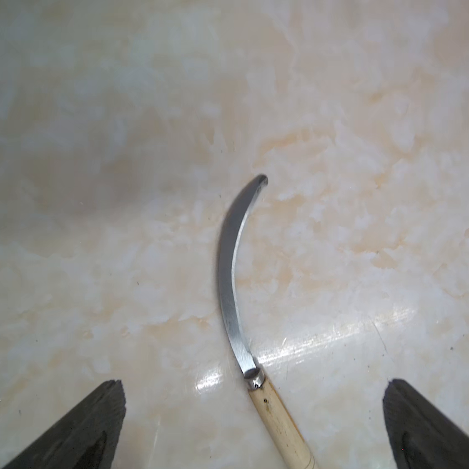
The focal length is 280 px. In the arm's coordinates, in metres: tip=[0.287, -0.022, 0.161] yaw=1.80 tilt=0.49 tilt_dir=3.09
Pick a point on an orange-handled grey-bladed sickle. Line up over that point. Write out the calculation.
Orange-handled grey-bladed sickle: pixel (271, 409)
Where the gripper would land: (226, 302)
Gap right in the image ≈ 0.035 m
Gap up in the image ≈ -0.080 m
Image right, in the arm's axes = (cos(yaw), sin(yaw)) = (cos(1.80), sin(1.80)) = (-0.227, 0.974)
Image up, in the arm's axes = (-sin(yaw), cos(yaw)) = (-0.974, -0.227)
Move = gap right × image right + gap up × image up = 0.035 × (-0.227, 0.974) + (-0.080) × (-0.974, -0.227) = (0.070, 0.052) m
New position = tip + move = (0.287, -0.022) + (0.070, 0.052) = (0.357, 0.030) m
Length of the move = √(0.070² + 0.052²) = 0.087 m
Lined up before moving (within 0.02 m)? 0.087 ≥ 0.02, so no
